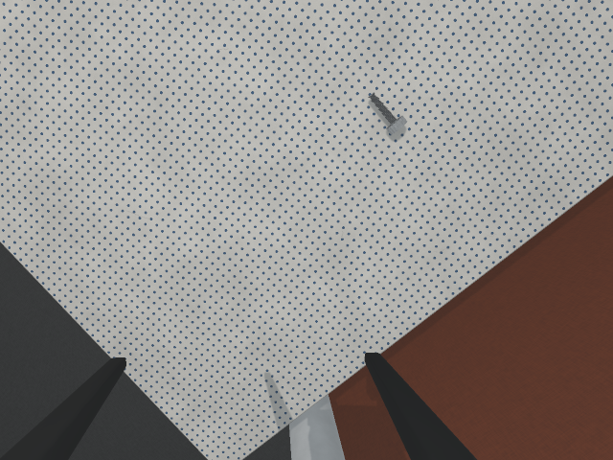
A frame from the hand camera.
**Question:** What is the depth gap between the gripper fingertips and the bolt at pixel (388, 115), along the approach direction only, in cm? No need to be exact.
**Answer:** Estimated 24 cm.

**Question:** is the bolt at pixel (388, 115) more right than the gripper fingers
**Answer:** yes

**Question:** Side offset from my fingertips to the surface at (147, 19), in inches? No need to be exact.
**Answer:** From here, 4 in left.

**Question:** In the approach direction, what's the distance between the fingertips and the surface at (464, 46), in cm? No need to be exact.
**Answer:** Estimated 25 cm.

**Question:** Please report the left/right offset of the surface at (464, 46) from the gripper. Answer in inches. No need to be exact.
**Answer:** 8 in right or so.

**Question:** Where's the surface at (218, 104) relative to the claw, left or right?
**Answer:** The answer is left.

